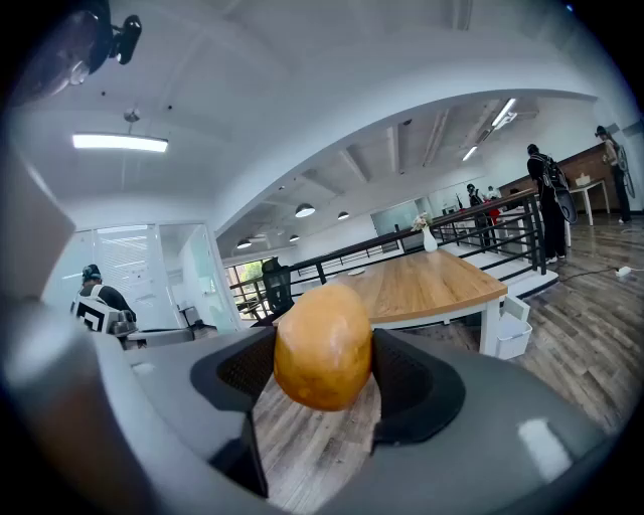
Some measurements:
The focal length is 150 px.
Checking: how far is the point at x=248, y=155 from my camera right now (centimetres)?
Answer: 211.6 centimetres
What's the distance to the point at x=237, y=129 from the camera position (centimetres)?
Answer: 208.5 centimetres
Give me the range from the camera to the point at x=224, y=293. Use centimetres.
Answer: 259.0 centimetres
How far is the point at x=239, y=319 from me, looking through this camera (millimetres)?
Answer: 2673 millimetres
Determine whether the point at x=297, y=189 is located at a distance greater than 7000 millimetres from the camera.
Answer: No
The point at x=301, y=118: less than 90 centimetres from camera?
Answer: No
